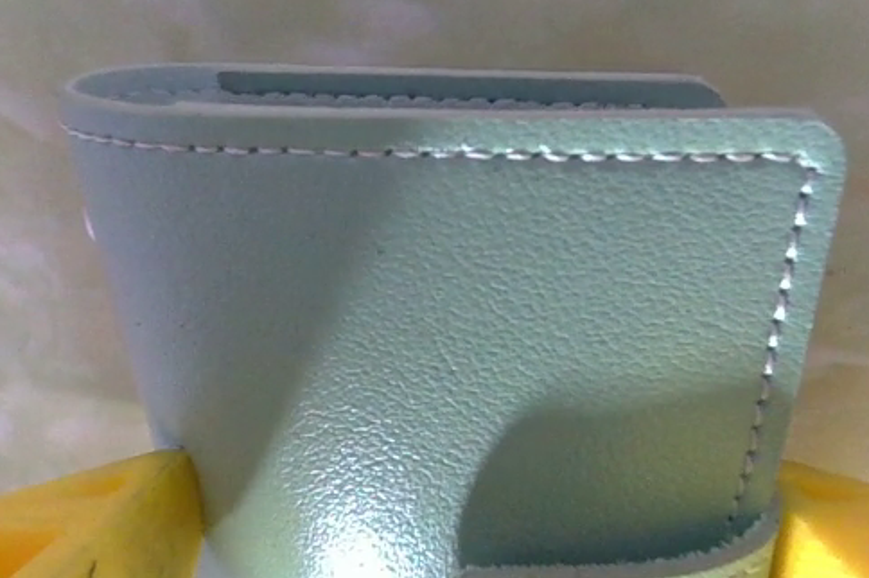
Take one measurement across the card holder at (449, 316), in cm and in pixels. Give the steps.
Physical size ≈ 7.0 cm
Edge pixels: (131, 360), (803, 360)
Size in the image = 803 − 131 = 672 px
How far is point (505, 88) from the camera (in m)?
0.07
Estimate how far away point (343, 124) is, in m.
0.06
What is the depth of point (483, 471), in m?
0.07
